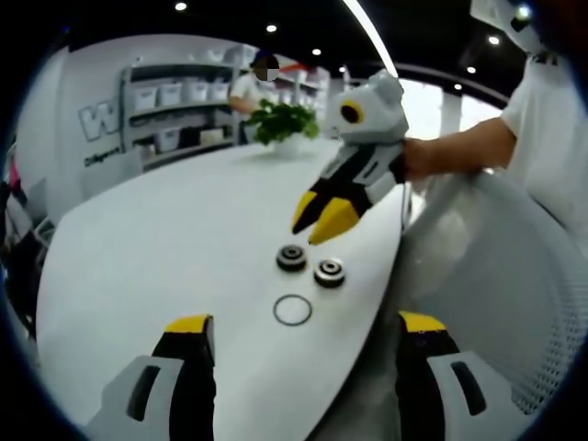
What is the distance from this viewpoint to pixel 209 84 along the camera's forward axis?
5.590 ft

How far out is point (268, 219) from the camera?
1.283ft

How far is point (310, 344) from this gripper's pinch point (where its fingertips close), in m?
0.09

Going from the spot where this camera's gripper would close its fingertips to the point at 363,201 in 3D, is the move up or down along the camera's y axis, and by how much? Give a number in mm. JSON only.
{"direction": "up", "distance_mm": 80}

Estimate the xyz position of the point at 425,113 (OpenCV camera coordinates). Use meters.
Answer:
(3.011, -2.690, 3.400)

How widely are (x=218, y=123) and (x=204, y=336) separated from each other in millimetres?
3176

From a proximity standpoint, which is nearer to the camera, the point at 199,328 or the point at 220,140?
the point at 199,328

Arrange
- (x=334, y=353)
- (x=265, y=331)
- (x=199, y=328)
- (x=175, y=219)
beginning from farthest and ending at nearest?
(x=175, y=219) > (x=265, y=331) > (x=334, y=353) > (x=199, y=328)

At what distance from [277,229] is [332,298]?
176mm

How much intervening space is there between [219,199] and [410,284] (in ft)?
1.52

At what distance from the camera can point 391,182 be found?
165 mm

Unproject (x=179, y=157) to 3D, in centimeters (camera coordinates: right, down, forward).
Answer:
(-162.0, -91.3, 214.9)

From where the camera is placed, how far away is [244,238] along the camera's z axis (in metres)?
0.33

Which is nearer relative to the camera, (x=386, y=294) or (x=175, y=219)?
(x=386, y=294)

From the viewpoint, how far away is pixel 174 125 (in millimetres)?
1972

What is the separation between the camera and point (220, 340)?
0.551 ft

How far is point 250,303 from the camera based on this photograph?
216 mm

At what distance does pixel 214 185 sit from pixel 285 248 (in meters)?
0.42

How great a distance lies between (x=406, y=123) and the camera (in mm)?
168

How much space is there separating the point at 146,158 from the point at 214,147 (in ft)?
3.80

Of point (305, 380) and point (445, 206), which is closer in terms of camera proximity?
point (305, 380)

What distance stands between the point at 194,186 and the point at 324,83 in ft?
14.76

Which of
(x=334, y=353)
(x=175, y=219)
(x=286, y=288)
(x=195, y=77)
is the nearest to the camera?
(x=334, y=353)

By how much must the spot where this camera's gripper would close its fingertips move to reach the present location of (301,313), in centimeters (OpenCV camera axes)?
(-0.2, 4.2, 9.1)

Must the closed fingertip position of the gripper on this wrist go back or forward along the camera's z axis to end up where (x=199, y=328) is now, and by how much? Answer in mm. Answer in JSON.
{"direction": "back", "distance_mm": 32}

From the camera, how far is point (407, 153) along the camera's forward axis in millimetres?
199

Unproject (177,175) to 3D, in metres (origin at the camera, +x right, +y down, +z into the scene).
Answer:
(-0.529, -0.218, 0.705)
